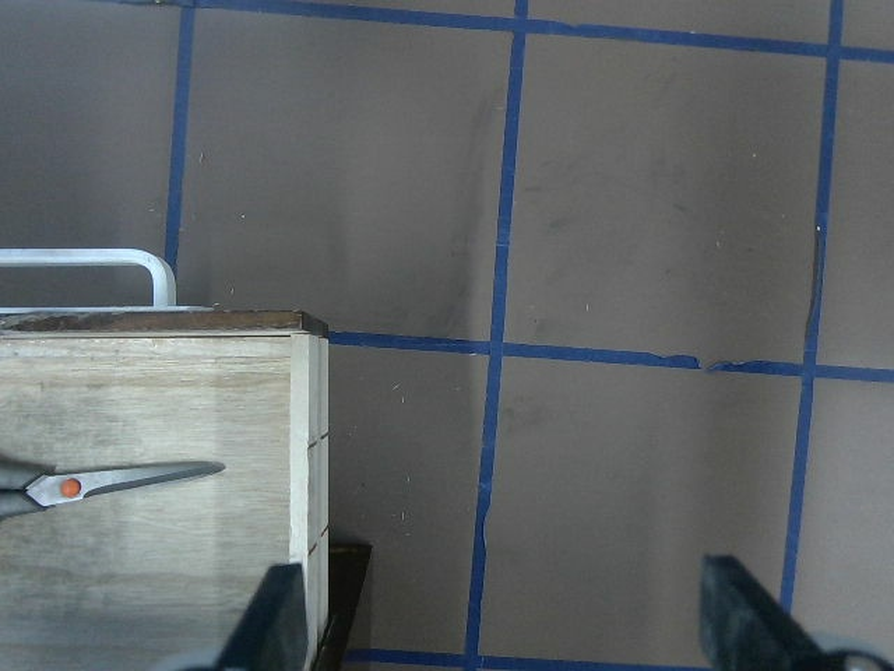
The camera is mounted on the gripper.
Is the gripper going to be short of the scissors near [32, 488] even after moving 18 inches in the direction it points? No.
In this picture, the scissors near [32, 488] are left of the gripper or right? left
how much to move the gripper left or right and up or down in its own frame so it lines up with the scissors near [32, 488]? 9.5 inches to the left and 1.8 inches down.
